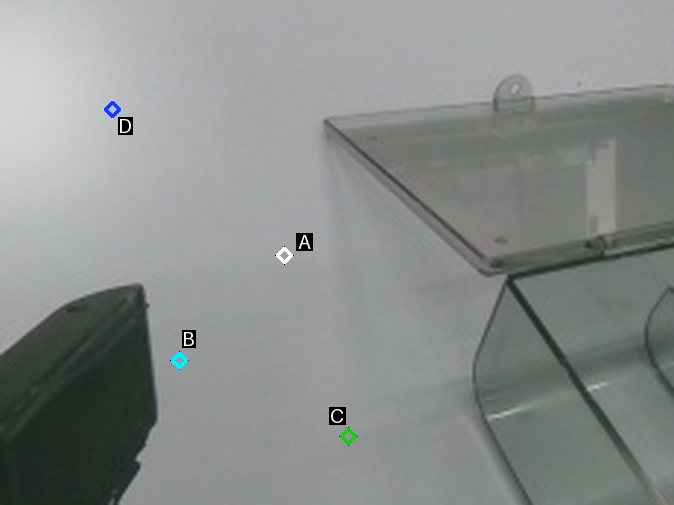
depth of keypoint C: 163 mm
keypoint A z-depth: 206 mm
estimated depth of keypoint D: 251 mm
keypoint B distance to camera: 175 mm
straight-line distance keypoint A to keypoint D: 101 mm
